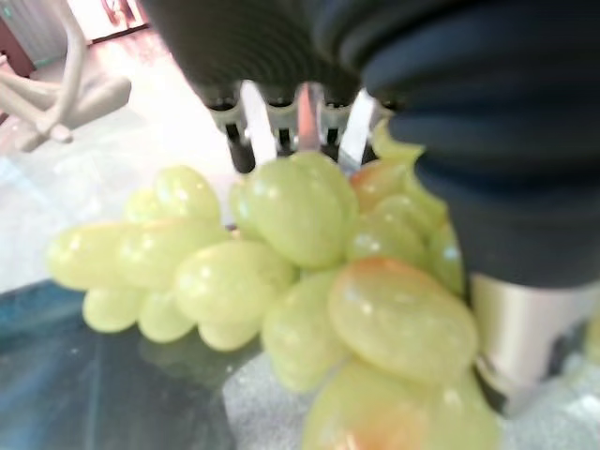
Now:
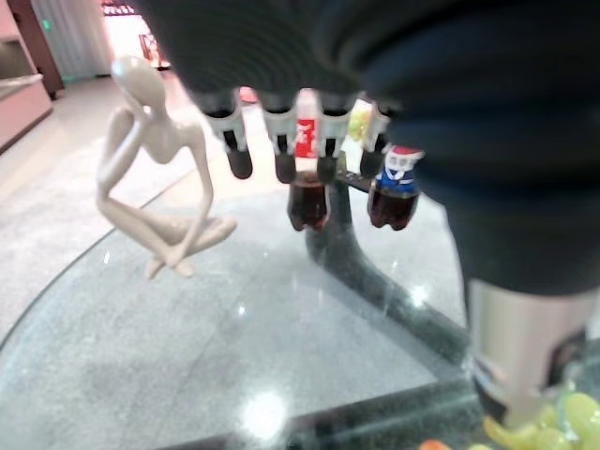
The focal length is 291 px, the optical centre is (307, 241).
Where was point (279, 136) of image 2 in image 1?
on the gripper
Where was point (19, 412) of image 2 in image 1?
out of view
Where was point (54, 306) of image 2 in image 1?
out of view
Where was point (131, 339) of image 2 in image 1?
out of view
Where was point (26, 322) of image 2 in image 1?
out of view
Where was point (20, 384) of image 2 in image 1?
out of view
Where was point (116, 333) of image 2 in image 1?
out of view
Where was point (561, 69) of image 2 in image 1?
on the gripper
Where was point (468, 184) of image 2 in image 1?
on the gripper
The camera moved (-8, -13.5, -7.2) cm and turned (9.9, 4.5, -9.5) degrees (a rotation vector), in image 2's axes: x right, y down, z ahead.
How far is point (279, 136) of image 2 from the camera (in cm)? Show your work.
In image 1: it moves with the camera, so can't triangulate
Depth ~ 14.5 cm
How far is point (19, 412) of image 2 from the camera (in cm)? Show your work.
In image 1: out of view, so can't triangulate
Depth ~ 21.4 cm
